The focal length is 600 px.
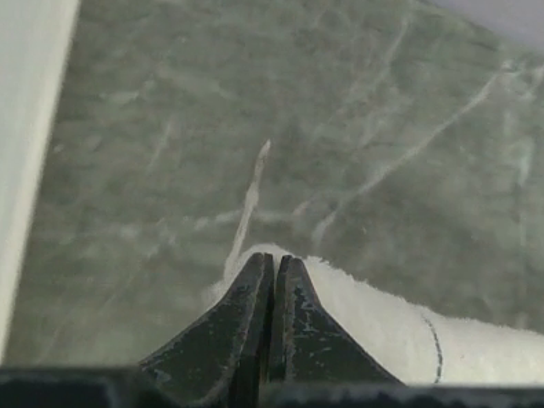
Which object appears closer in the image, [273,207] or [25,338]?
[25,338]

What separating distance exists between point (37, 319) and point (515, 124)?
0.293 m

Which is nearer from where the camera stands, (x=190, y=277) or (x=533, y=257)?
(x=190, y=277)

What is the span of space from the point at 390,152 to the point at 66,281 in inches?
7.27

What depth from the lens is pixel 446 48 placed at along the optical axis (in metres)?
0.356

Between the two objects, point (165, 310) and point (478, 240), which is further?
point (478, 240)

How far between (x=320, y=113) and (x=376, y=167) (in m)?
0.044

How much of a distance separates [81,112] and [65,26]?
43 millimetres

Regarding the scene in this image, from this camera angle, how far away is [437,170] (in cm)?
34.6

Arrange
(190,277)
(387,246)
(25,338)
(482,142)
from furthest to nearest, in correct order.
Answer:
(482,142), (387,246), (190,277), (25,338)

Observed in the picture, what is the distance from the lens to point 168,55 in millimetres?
307

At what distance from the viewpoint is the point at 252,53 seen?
1.051 feet

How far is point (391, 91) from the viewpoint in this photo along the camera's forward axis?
0.342m

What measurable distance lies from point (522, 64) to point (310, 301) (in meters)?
0.322

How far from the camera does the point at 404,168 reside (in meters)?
0.339

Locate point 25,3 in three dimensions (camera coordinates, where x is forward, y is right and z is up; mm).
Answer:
(289, -118, 96)

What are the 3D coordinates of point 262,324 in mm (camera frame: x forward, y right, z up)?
(100, -1, -20)

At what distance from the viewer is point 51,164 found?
0.286 metres

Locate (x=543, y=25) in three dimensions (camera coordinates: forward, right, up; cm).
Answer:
(36.3, 17.1, 11.2)

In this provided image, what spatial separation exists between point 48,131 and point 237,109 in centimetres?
9.3

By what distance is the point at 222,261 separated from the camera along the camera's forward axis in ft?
0.998

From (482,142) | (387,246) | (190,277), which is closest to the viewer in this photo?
(190,277)

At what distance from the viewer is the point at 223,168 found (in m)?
0.309
